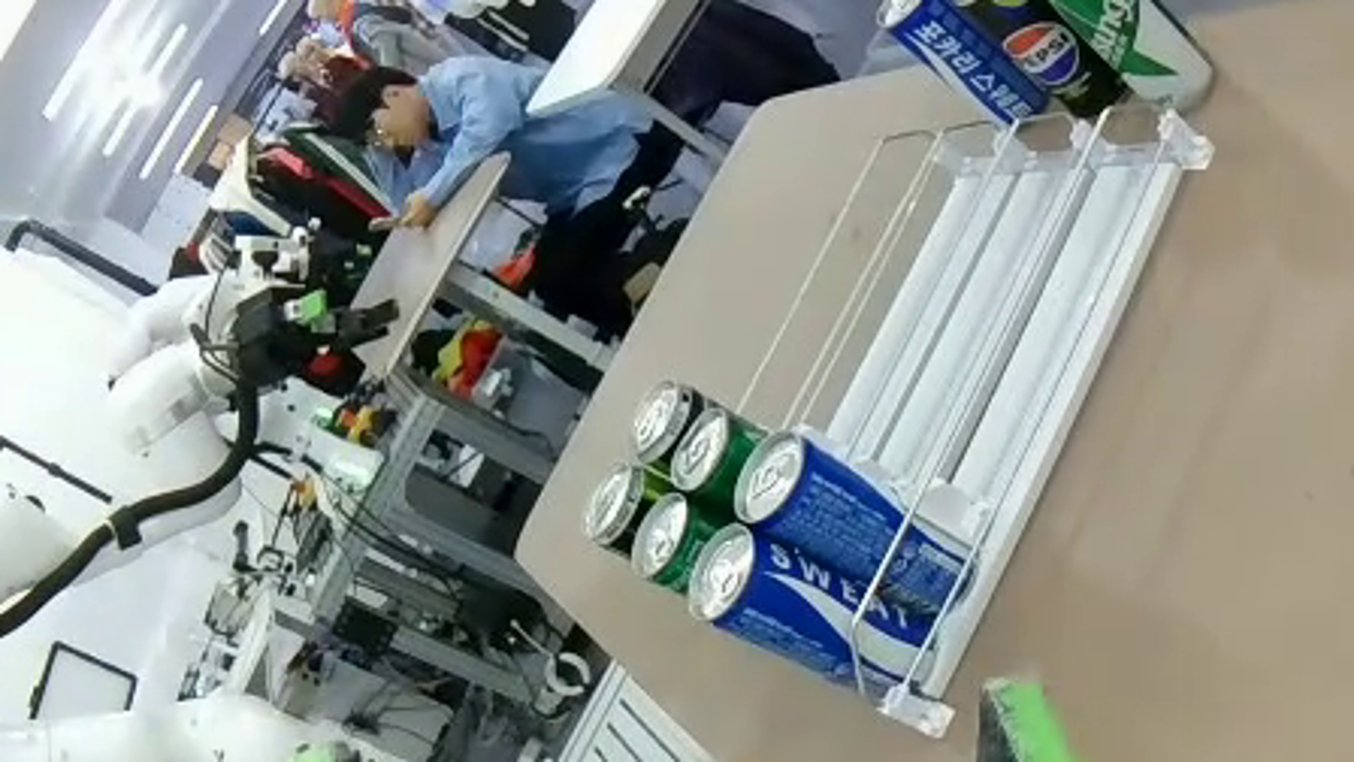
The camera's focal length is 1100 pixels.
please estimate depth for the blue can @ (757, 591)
53.2 cm
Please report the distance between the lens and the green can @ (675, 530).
60.3 cm
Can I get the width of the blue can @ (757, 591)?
4.9 cm
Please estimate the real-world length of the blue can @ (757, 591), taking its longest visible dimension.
12.9 cm
